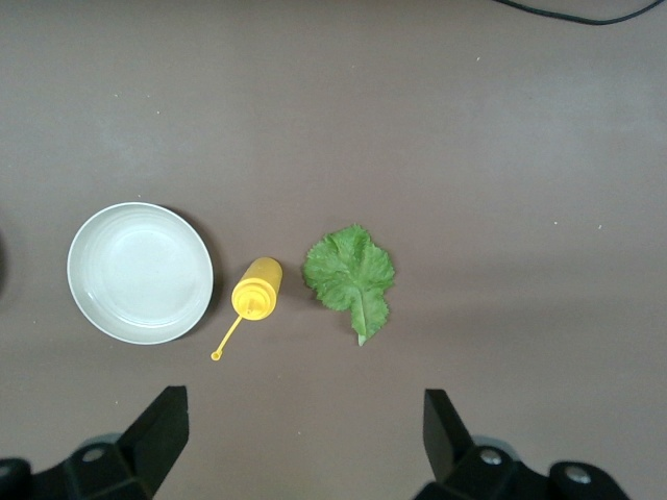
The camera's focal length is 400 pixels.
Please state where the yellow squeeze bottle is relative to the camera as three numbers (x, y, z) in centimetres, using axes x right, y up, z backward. (-8.5, -4.3, -42.8)
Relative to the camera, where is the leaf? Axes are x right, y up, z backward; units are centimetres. (1.7, -2.7, -54.5)
